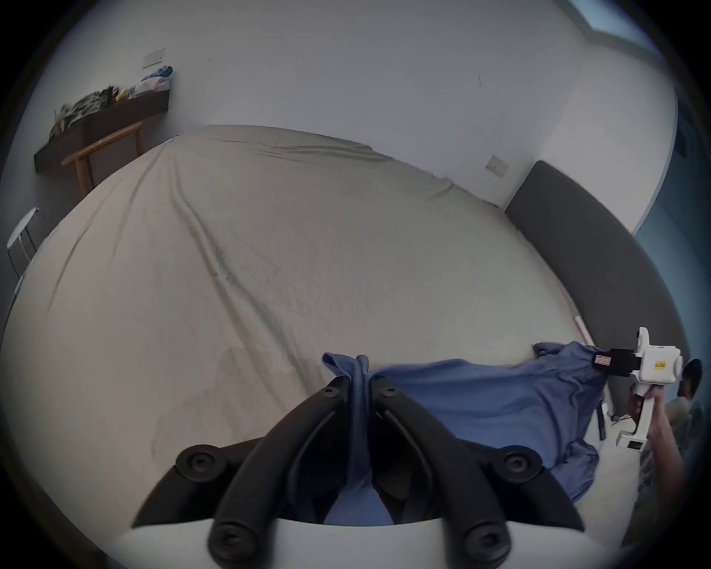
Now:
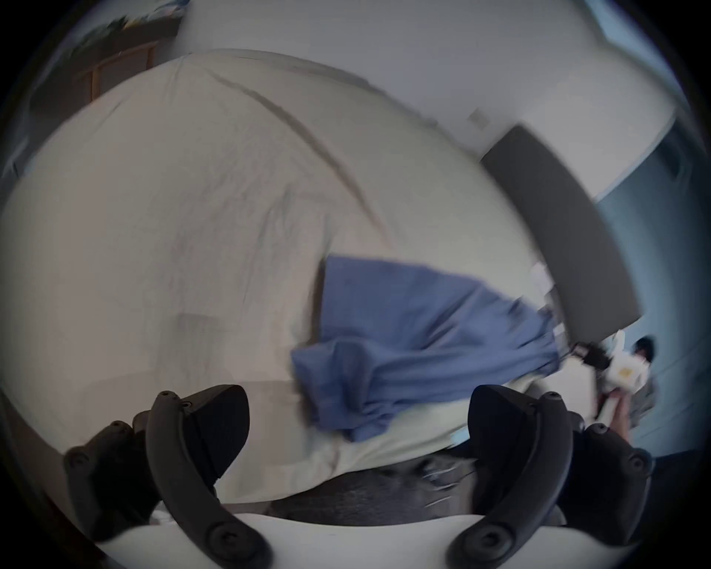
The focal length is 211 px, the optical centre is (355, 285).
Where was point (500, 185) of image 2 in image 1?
[531, 238]
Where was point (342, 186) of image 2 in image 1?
hidden
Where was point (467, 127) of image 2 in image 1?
[486, 177]
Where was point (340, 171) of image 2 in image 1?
hidden
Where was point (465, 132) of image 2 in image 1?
[485, 184]
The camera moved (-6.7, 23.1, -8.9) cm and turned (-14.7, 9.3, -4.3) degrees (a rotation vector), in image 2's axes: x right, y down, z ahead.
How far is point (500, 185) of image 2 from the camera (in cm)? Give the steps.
In image 1: (531, 238)
Lens distortion: too large to triangulate
Estimated depth ~ 114.3 cm
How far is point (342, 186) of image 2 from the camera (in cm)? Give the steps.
In image 1: hidden, so can't triangulate
Estimated depth ~ 25.6 cm
